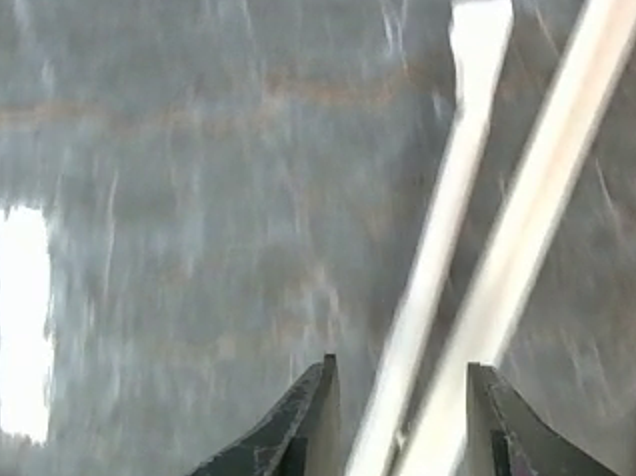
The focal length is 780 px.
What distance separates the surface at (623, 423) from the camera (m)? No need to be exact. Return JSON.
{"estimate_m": 0.18}
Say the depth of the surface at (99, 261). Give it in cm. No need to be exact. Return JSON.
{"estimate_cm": 18}
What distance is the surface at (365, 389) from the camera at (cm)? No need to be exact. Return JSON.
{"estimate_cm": 18}
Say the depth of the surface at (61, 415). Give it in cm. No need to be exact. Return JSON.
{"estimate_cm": 18}
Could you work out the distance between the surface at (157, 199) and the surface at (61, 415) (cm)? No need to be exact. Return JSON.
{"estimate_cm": 5}
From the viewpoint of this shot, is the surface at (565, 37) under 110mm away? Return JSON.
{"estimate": false}
